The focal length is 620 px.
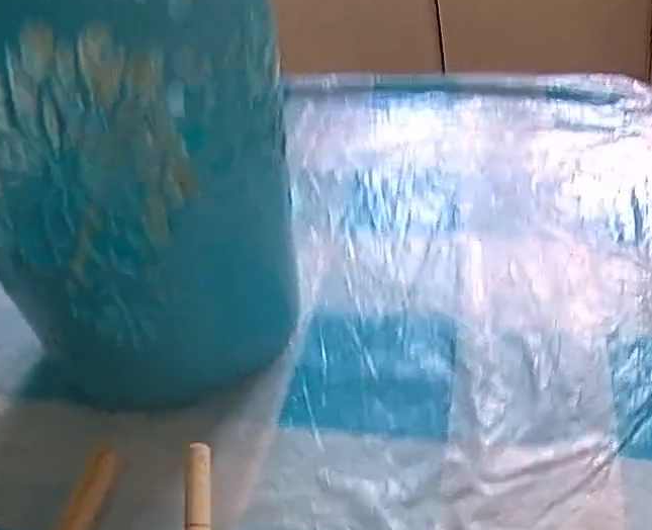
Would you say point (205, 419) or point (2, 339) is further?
point (2, 339)

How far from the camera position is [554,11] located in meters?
0.92

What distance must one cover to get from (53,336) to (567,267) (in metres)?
0.20

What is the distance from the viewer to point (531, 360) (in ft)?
0.67

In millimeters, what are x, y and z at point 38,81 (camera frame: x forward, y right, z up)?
(127, -62, 45)

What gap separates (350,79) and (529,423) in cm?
29.4

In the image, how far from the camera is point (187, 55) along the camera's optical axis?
0.467ft

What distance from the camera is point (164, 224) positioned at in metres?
0.16

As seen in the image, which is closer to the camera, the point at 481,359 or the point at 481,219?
the point at 481,359

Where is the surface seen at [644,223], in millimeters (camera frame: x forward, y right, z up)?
(262, 148, 27)

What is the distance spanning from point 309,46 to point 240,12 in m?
0.99

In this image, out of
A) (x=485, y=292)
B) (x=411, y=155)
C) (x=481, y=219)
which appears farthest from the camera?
(x=411, y=155)

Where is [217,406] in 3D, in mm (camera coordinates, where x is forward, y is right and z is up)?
(202, -36, -47)

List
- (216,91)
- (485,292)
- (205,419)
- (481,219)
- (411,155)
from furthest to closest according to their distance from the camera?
(411,155) → (481,219) → (485,292) → (205,419) → (216,91)

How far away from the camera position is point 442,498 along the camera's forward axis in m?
0.17

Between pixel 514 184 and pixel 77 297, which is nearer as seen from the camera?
pixel 77 297

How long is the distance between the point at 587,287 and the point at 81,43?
0.20m

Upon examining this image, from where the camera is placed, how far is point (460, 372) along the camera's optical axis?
0.20 m

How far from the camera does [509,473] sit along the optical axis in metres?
0.17

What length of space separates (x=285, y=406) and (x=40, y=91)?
12.4 centimetres

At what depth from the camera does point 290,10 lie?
3.423ft

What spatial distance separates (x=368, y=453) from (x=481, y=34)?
959 millimetres

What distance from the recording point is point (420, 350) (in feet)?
0.70
